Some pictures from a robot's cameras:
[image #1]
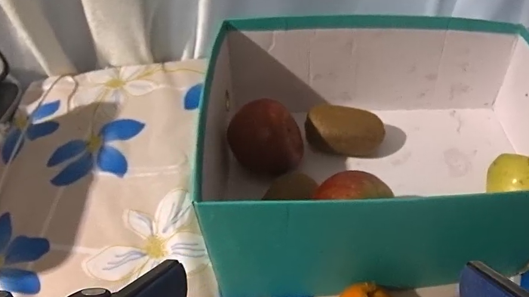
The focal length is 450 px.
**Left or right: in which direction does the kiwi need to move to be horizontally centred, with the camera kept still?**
left

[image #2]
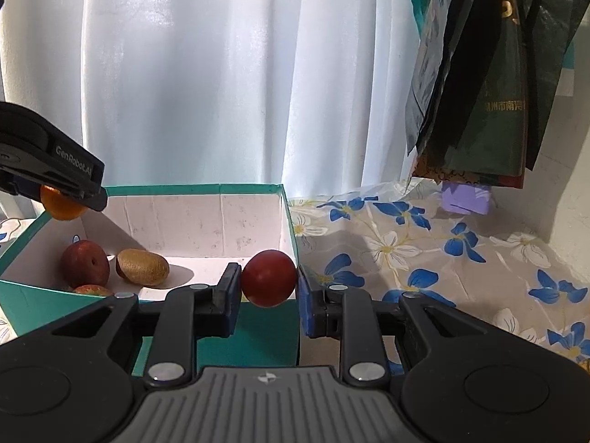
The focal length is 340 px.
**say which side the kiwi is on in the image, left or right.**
left

